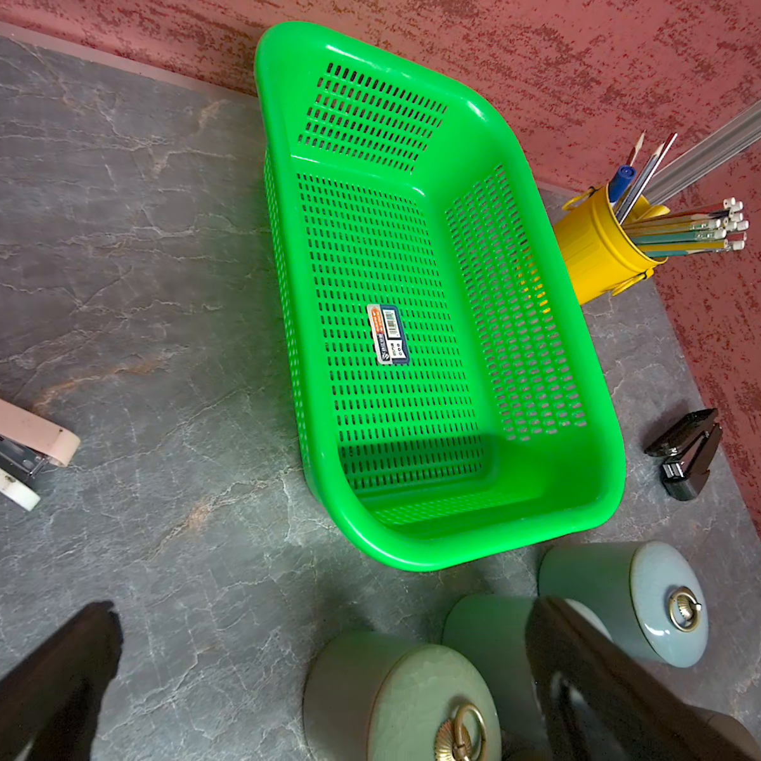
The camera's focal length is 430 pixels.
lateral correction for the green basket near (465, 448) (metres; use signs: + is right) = 0.129
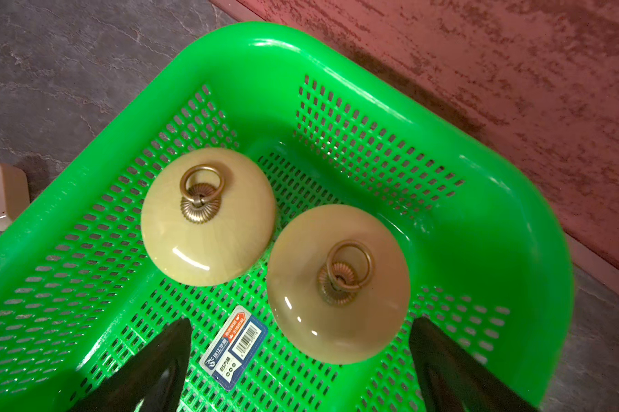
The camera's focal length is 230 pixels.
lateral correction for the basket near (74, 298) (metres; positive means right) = -0.164
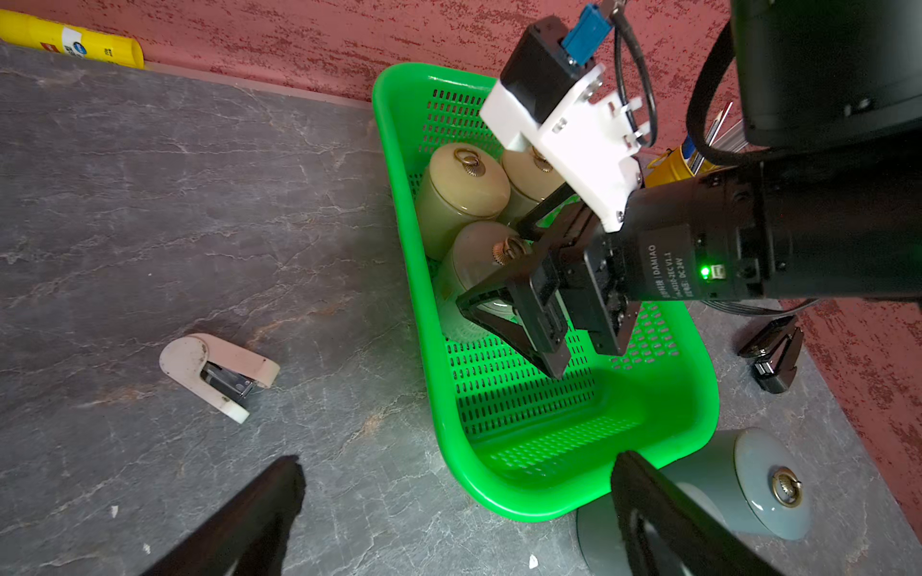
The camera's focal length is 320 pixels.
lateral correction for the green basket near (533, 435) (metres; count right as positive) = 0.071
